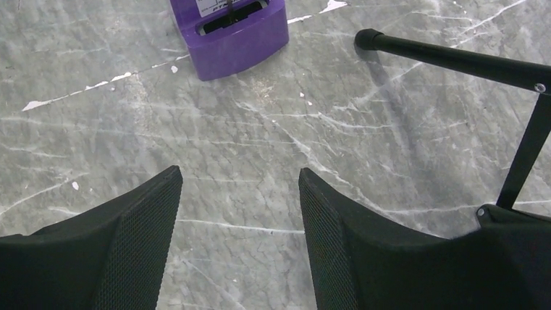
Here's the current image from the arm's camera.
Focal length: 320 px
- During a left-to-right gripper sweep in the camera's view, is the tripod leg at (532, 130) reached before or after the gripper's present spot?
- After
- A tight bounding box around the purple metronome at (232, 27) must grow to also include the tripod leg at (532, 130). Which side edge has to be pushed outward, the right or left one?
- Right
